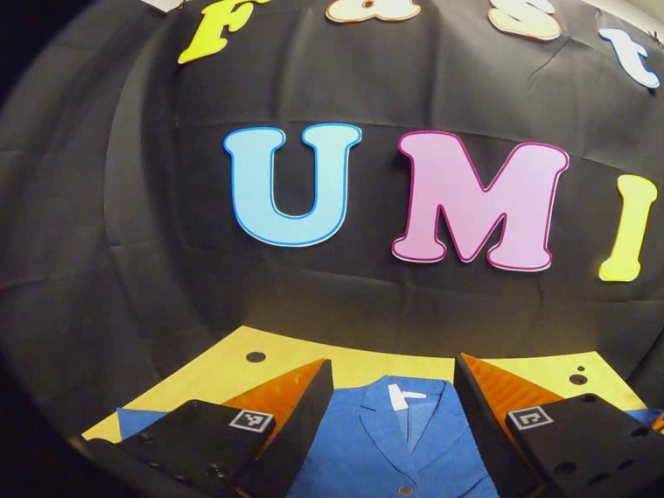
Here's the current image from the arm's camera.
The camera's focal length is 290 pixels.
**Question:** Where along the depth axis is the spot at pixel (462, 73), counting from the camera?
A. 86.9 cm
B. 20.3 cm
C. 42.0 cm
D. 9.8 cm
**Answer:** C.

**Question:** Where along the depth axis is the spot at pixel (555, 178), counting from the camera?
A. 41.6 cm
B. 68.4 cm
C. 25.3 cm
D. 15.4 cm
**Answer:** A.

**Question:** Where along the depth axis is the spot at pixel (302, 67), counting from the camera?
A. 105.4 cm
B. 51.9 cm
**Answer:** B.

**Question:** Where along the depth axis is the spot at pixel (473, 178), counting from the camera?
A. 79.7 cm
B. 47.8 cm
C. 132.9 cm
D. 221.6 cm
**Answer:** B.

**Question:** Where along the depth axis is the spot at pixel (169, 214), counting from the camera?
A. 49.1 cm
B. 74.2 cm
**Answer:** B.

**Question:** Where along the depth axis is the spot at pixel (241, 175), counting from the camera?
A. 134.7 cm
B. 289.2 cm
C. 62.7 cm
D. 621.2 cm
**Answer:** C.

